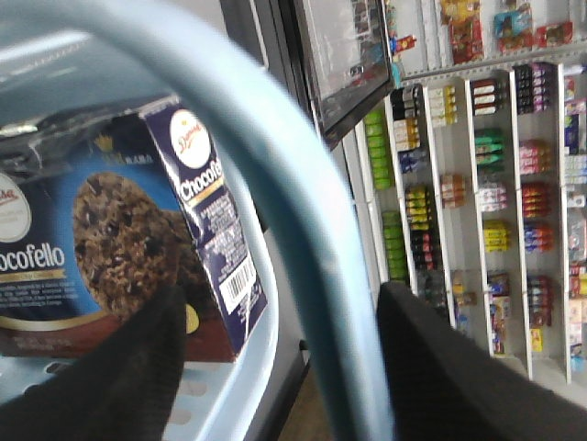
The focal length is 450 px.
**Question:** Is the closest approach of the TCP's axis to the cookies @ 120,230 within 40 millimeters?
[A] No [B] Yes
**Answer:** [A]

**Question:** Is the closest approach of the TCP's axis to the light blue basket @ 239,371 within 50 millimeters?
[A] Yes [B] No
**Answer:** [B]

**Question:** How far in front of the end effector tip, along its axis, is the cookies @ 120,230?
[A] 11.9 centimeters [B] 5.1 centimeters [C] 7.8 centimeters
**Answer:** [C]

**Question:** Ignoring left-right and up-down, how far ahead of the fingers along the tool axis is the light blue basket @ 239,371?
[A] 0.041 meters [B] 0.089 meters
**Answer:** [B]

